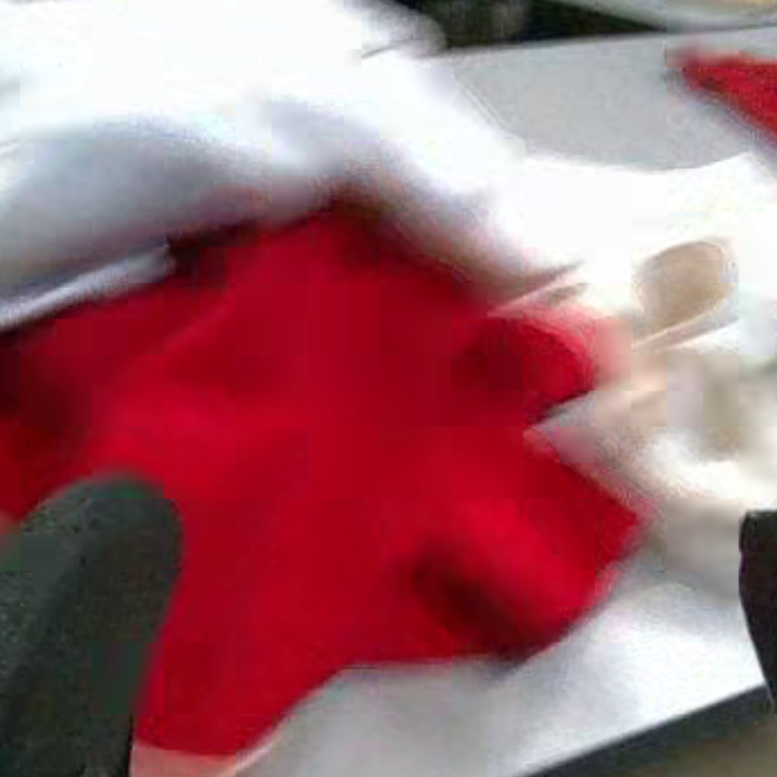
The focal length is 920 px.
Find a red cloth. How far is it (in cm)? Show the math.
Pixel: (331, 407)
Edge pixels: (180, 273), (296, 704)
Size in the image = √((296 − 180)² + (704 − 273)²) = 446 px
Actual size ≈ 10.5 cm
Depth = focal length × actual size ÷ size in the image = 920 × 10.5 ÷ 446 = 21.7 cm
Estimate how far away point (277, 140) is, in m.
0.21
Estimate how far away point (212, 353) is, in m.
0.20
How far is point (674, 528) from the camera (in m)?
0.27
